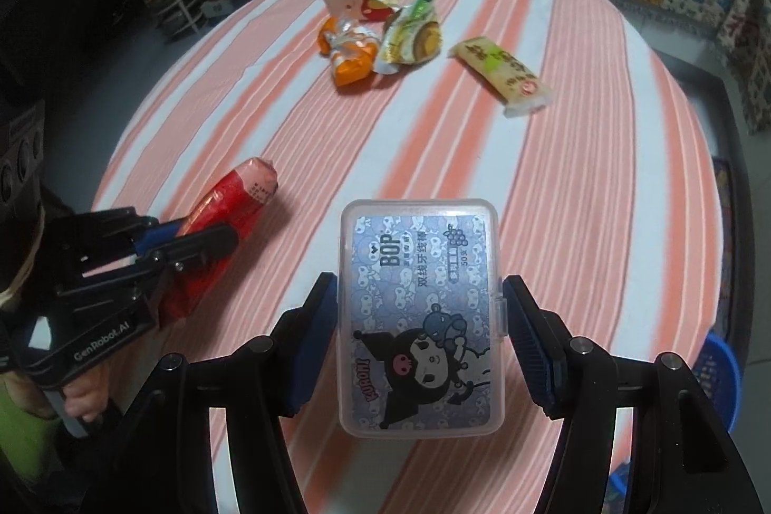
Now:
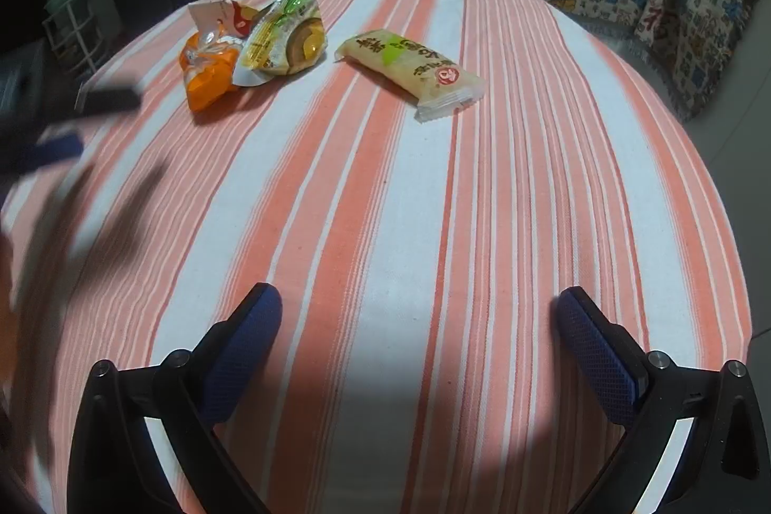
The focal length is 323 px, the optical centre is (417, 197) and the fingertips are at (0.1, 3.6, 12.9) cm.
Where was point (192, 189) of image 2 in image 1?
[341, 144]
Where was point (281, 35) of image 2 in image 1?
[409, 36]
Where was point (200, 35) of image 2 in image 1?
[336, 21]
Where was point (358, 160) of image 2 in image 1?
[464, 142]
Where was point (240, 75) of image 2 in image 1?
[379, 66]
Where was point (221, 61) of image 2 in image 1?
[364, 53]
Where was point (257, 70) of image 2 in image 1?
[392, 64]
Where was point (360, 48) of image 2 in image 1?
[468, 53]
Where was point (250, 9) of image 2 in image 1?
[375, 0]
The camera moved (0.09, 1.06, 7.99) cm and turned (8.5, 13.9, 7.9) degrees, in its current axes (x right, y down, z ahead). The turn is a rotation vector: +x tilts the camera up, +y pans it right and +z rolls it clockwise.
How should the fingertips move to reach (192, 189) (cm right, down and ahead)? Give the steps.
Same point in image 1: (341, 144)
Lens distortion: too large to triangulate
Depth by eye: about 13.6 cm
Right of the camera: about -11.5 cm
Down from the camera: about -0.4 cm
Offset = (right, down, depth) - fingertips = (-11.5, -0.4, 13.6) - (0.1, 3.6, 12.9) = (-11.6, -4.0, 0.7) cm
Between the fingers? no
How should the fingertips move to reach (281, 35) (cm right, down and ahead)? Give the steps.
Same point in image 1: (409, 36)
Lens distortion: too large to triangulate
Depth by eye: about 16.2 cm
Right of the camera: about -8.1 cm
Down from the camera: about -9.6 cm
Offset = (right, down, depth) - fingertips = (-8.1, -9.6, 16.2) - (0.1, 3.6, 12.9) = (-8.2, -13.2, 3.3) cm
Between the fingers? no
